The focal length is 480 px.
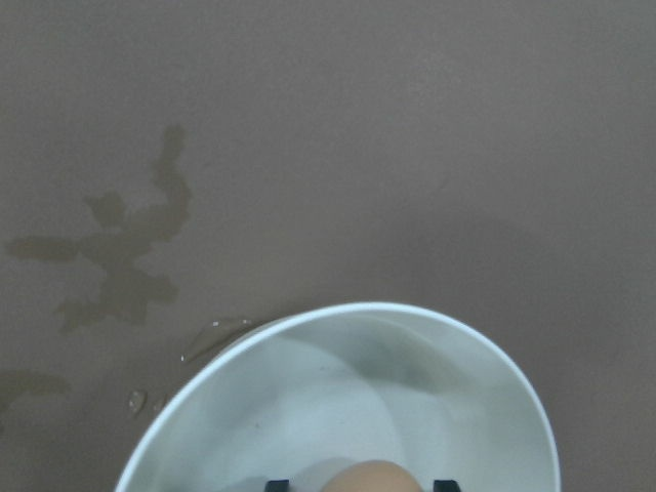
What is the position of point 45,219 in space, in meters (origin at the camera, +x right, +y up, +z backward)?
(-0.081, 0.008, -0.137)

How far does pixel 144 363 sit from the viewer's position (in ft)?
0.485

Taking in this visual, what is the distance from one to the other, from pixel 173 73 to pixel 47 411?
0.108m

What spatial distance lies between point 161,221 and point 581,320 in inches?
6.59

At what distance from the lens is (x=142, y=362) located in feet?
0.485

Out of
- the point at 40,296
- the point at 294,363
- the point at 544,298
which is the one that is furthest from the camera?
the point at 544,298

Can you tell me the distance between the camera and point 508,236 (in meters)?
0.183

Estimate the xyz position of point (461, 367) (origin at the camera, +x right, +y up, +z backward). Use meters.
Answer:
(0.047, -0.042, -0.169)

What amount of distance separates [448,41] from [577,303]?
11.6cm

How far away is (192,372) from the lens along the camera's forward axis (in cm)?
15.2

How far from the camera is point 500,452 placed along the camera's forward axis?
16.8 cm

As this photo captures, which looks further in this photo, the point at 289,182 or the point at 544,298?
the point at 544,298

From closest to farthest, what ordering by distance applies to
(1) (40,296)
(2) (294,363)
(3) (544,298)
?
(1) (40,296) → (2) (294,363) → (3) (544,298)

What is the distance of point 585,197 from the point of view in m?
0.192

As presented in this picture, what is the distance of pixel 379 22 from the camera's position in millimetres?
161

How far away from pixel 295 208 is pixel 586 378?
0.143m

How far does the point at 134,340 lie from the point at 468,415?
11.6 cm

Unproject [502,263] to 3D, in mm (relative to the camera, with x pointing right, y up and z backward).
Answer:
(67, -6, -183)

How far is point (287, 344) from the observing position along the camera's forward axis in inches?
6.23

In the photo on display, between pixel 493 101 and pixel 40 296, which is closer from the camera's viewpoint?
pixel 40 296

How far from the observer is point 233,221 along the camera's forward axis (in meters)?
0.152

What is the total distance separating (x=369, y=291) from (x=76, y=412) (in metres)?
0.100
